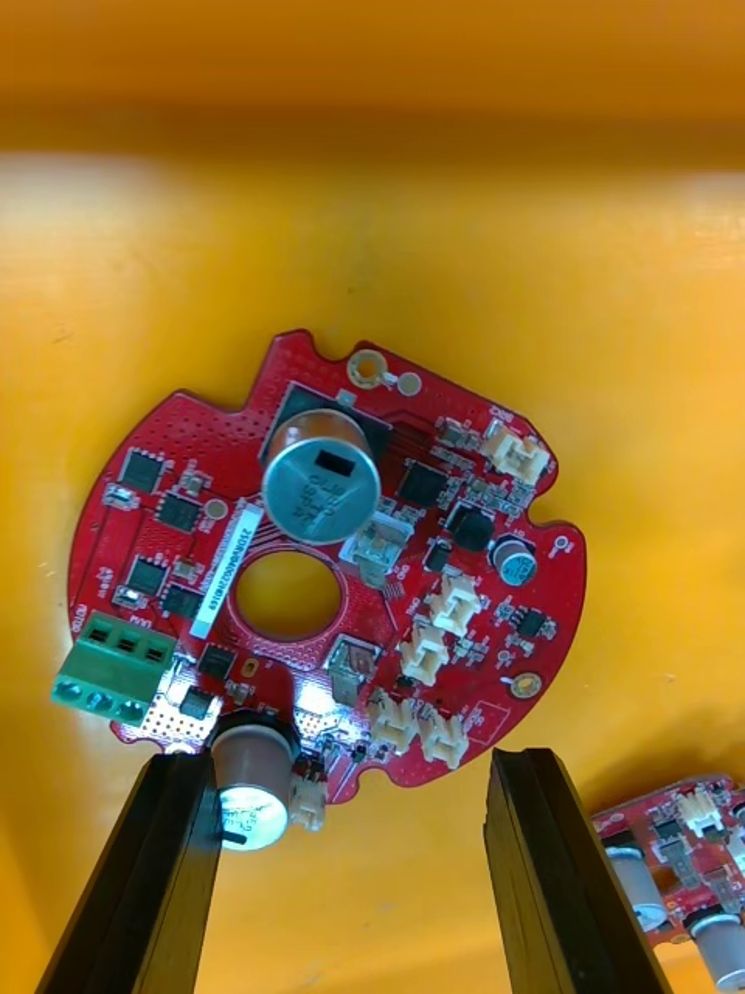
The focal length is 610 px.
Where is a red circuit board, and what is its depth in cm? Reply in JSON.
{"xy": [225, 457], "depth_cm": 10.2}
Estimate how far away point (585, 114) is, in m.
0.091
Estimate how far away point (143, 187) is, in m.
0.084
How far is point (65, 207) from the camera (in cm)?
8.3
